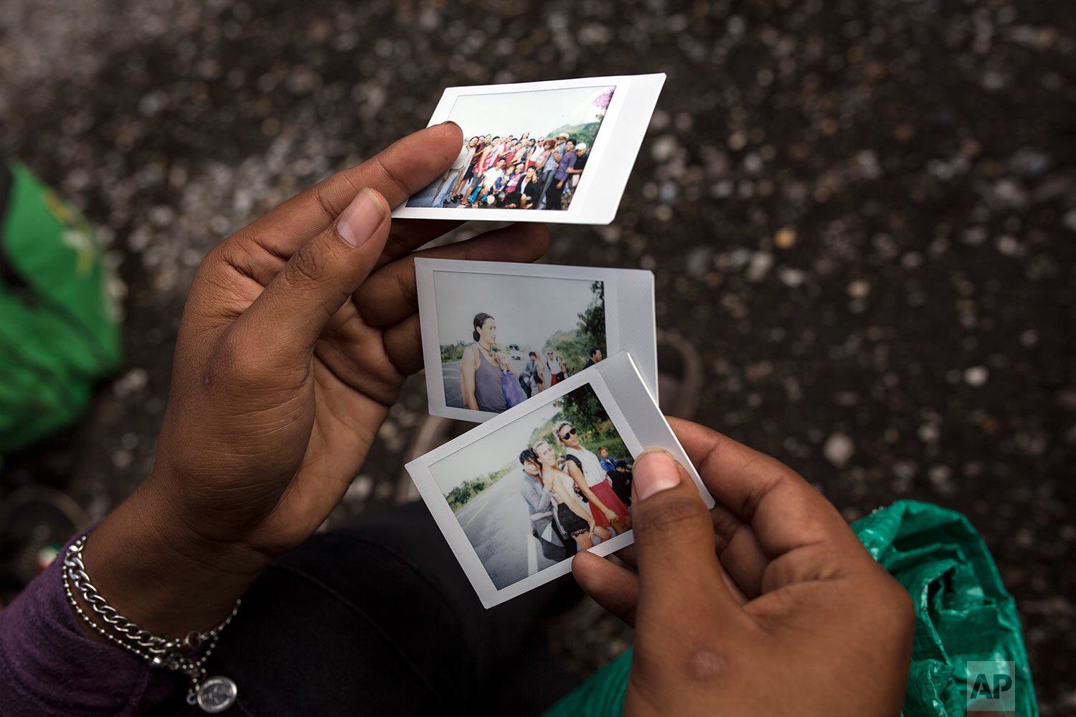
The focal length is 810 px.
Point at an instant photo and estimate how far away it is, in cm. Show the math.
Position in the image: (546, 480)
Endpoints: (452, 548), (652, 400)
Size in pixels = sqrt((652 - 452)^2 + (548 - 400)^2) = 249 px
Actual size: about 8.6 cm
Depth = focal length * actual size / size in pixels = 810 * 8.6 / 249 = 28.0 cm
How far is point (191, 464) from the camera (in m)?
0.251
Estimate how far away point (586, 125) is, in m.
0.282
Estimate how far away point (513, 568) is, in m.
0.281
